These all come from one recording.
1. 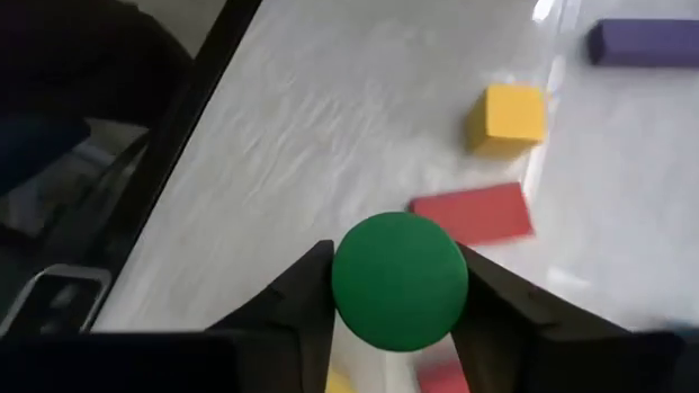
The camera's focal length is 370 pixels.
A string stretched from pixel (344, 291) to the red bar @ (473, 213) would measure 13.4 centimeters.
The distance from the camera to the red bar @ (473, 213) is 19.3 centimeters.
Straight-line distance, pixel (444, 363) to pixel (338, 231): 8.7 centimeters.
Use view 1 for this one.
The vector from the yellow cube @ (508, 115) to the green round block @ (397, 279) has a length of 14.6 centimeters.
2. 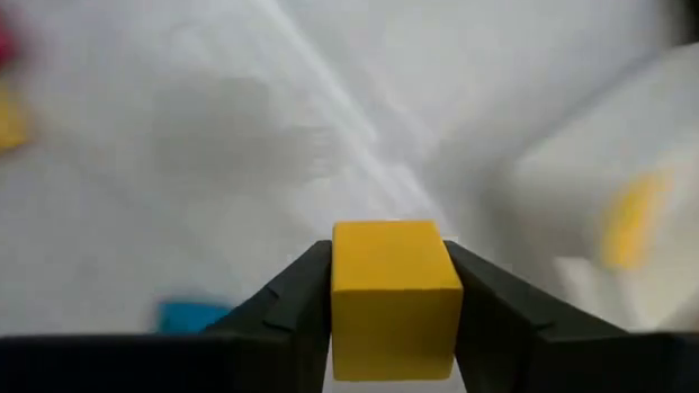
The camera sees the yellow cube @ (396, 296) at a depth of 8.2 centimeters.
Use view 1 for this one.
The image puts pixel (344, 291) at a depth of 7.7 centimeters.
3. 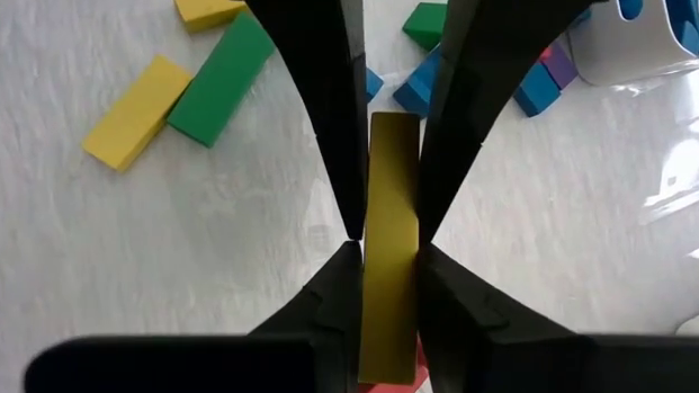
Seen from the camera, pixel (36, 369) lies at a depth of 3.7 centimeters.
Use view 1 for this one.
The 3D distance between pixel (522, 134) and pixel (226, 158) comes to 16.4 centimeters.
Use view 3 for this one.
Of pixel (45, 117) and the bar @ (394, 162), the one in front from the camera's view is the bar @ (394, 162).
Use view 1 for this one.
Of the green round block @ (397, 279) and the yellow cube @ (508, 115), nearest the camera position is the green round block.
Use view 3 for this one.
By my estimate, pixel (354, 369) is 7.6 centimeters from the camera.
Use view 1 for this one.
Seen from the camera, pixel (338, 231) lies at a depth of 20.7 centimeters.
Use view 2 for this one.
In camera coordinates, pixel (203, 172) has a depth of 18.9 centimeters.
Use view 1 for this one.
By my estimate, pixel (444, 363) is 18.4 centimeters from the camera.
